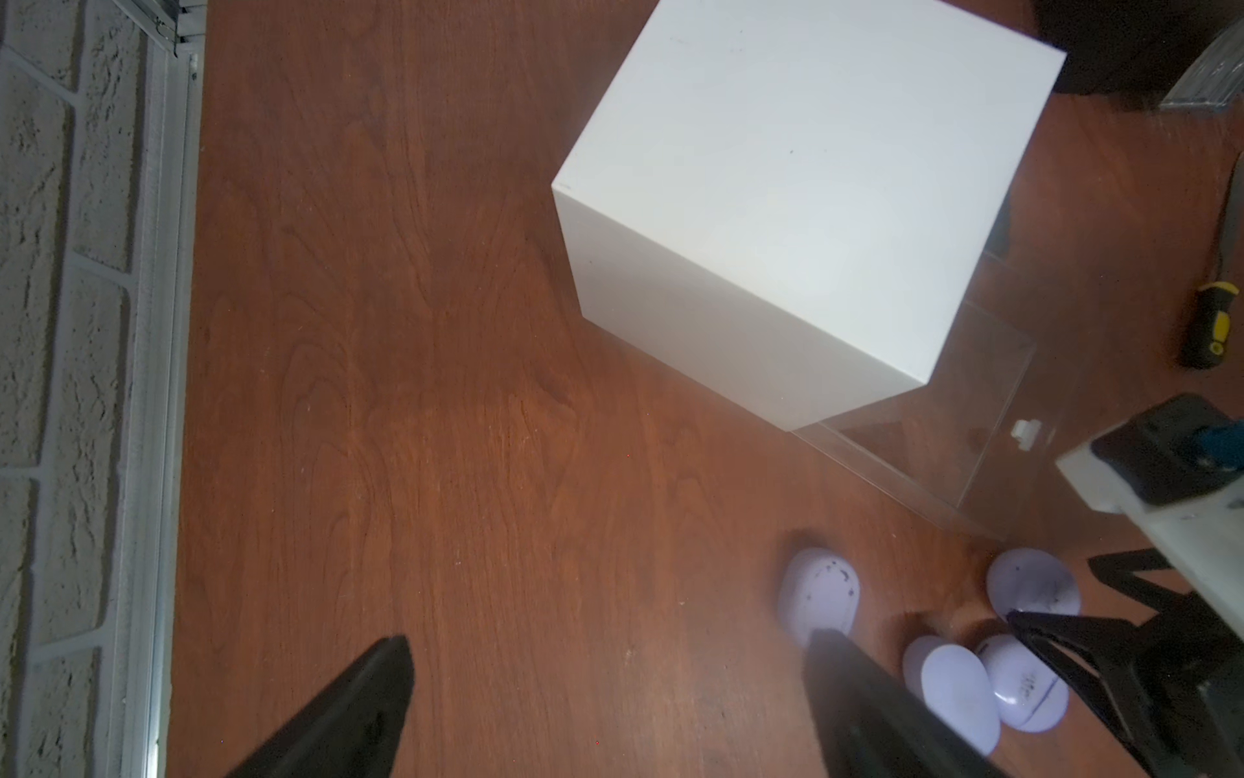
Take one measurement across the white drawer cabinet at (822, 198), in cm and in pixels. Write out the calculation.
Real size ≈ 16.8 cm
Edge pixels: (599, 105), (976, 263)
Size in pixels = sqrt((976 - 599)^2 + (263 - 105)^2) = 409 px
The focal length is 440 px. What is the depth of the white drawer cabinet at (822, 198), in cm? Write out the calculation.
Distance from the camera = focal length * real size / size in pixels = 440 * 16.8 / 409 = 18.1 cm
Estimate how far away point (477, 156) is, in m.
0.349
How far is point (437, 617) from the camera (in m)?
0.294
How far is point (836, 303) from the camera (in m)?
0.171
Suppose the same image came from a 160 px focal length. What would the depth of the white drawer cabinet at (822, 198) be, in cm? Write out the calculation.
Distance from the camera = focal length * real size / size in pixels = 160 * 16.8 / 409 = 6.6 cm
